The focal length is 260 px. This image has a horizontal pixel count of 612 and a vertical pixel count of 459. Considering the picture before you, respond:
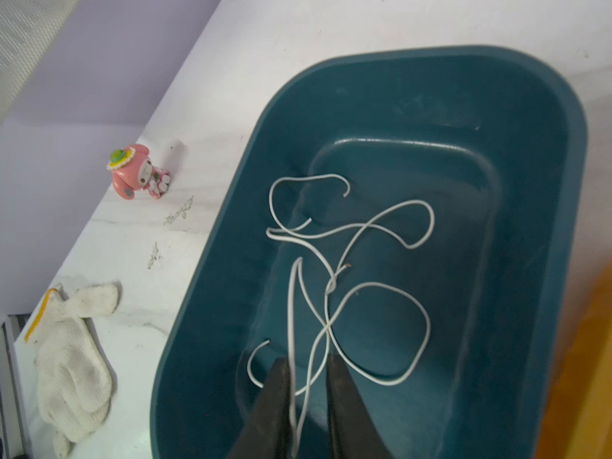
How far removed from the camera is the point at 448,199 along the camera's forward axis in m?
0.164

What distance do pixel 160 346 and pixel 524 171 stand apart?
11.97 inches

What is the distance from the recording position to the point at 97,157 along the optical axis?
0.392 metres

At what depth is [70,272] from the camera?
0.358 metres

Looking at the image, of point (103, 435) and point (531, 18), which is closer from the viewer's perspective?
point (531, 18)

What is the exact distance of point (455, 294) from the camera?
0.150 meters

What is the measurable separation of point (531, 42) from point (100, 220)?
1.622 ft

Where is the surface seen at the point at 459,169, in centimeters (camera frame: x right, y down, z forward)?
(9.8, -3.6, 16.4)

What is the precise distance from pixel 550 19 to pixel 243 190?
234 mm

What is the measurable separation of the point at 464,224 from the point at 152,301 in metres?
0.288

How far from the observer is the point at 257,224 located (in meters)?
0.187

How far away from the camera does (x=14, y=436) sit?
1.010ft

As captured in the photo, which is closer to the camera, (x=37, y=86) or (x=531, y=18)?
(x=531, y=18)

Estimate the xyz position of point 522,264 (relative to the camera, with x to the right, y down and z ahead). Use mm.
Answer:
(91, 14, 109)

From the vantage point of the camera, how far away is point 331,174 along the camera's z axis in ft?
0.676

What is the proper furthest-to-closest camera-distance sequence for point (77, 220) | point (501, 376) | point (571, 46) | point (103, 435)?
point (77, 220) → point (103, 435) → point (571, 46) → point (501, 376)

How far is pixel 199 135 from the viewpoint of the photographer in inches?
12.28
